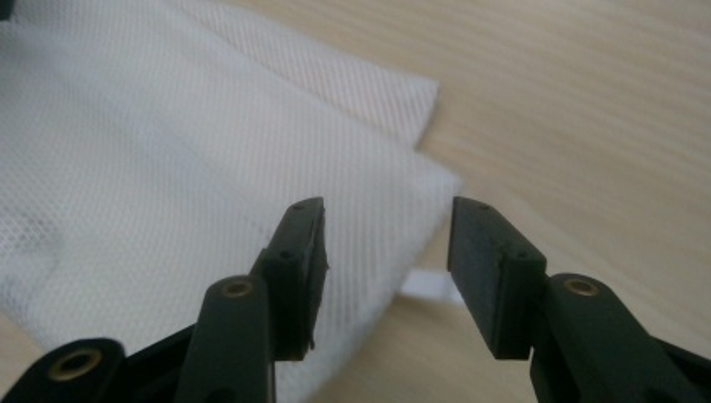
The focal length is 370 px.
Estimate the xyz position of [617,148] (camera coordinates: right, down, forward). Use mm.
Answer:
(132, -26, 181)

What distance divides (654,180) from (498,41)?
107mm

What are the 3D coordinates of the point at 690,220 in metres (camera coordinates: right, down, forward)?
(0.155, 0.009, 0.168)

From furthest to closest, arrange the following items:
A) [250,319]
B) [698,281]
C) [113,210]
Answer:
[113,210], [698,281], [250,319]

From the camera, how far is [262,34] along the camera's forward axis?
0.225 m

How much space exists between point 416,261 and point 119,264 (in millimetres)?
154

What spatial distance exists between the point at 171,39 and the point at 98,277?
5.88 inches

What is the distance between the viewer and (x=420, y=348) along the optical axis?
6.53 inches

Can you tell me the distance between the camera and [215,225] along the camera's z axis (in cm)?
19.1

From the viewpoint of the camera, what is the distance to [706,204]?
0.554 ft

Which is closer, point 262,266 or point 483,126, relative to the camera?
point 262,266

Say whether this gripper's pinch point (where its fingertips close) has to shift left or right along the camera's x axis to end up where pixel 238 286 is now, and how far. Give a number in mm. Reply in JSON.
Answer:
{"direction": "left", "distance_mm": 31}

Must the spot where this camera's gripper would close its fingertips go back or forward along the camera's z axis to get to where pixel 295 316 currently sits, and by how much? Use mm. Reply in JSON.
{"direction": "back", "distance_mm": 39}

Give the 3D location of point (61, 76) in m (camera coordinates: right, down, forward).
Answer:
(-0.188, -0.080, 0.232)

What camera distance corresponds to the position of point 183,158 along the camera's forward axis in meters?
0.204

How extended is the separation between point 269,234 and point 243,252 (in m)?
0.016

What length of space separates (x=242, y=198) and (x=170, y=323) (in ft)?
0.229

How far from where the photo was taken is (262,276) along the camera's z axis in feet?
0.240

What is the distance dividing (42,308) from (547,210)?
10.23 inches

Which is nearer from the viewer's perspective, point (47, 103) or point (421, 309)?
point (421, 309)

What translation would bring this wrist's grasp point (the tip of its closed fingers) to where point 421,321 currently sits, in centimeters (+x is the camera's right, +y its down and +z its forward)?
(2.2, 4.9, 5.7)

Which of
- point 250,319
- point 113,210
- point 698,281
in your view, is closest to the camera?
point 250,319

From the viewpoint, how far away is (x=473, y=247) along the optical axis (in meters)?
0.085

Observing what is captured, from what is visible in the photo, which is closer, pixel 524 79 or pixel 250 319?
pixel 250 319

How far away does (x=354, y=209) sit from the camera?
18.3 cm

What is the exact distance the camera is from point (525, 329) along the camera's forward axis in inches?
2.86

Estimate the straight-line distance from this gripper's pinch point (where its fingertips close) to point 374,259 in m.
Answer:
0.070
